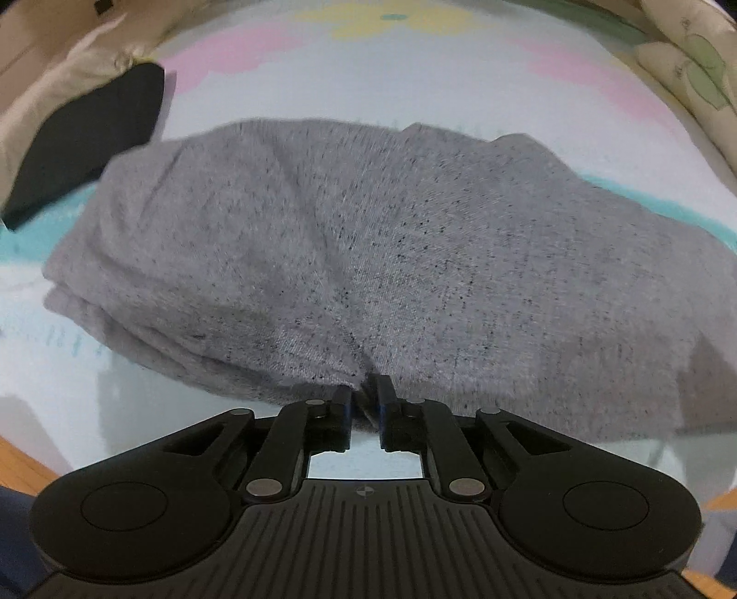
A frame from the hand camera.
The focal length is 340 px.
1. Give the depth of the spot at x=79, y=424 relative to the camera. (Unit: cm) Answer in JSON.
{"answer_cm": 19.8}
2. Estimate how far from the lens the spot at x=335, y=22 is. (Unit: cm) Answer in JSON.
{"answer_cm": 40.6}
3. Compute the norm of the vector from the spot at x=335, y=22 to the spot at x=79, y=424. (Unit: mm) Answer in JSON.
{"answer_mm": 625}
